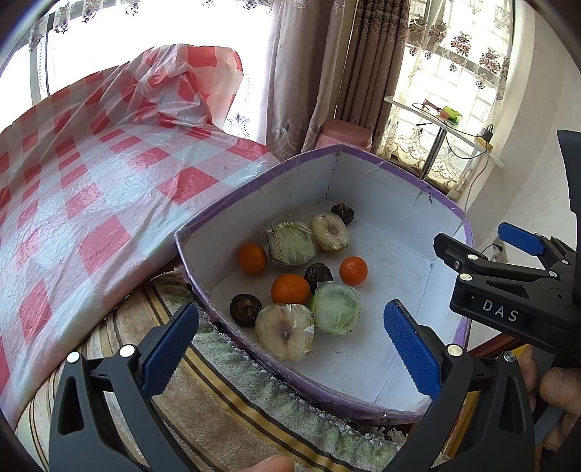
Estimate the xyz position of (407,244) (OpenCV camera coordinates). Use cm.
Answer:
(20.3, 0.5, 35.6)

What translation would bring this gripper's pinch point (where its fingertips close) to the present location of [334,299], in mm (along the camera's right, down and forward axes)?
(47, 29, 106)

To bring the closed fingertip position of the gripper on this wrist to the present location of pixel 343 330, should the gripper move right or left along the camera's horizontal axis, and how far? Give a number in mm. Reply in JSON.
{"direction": "right", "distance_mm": 55}

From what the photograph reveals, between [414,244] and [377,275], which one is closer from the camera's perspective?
[377,275]

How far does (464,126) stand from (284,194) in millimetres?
1773

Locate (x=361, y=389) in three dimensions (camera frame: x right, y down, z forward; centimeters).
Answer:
(7.6, 16.4, 20.0)

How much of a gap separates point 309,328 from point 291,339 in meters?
0.022

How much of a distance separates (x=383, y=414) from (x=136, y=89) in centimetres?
61.3

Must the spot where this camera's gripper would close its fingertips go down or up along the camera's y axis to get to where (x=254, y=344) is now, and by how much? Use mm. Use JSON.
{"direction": "down", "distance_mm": 25}

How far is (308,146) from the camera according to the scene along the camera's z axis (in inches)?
43.31

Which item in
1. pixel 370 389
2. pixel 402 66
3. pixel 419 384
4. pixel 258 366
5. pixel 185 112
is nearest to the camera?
pixel 419 384

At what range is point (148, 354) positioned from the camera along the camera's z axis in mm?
60

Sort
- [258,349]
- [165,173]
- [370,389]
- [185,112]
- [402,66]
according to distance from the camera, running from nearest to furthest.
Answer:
[258,349]
[370,389]
[165,173]
[185,112]
[402,66]

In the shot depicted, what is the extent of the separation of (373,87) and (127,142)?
1.380 metres

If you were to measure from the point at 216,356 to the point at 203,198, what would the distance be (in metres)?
0.146

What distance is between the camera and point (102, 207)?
18.4cm

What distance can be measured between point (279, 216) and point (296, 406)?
250 millimetres

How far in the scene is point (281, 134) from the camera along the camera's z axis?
3.431 feet

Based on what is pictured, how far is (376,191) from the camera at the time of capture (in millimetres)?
353

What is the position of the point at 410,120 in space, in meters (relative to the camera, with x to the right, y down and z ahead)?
(0.890, -0.904, 1.331)

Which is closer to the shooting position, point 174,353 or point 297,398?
point 174,353

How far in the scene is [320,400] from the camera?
112mm

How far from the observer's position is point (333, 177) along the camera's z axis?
37.9 cm

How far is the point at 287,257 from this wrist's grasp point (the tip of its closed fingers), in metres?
0.144

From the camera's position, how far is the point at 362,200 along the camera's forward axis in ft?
1.230

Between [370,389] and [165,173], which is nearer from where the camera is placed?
[370,389]

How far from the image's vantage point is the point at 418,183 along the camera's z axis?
0.304 metres
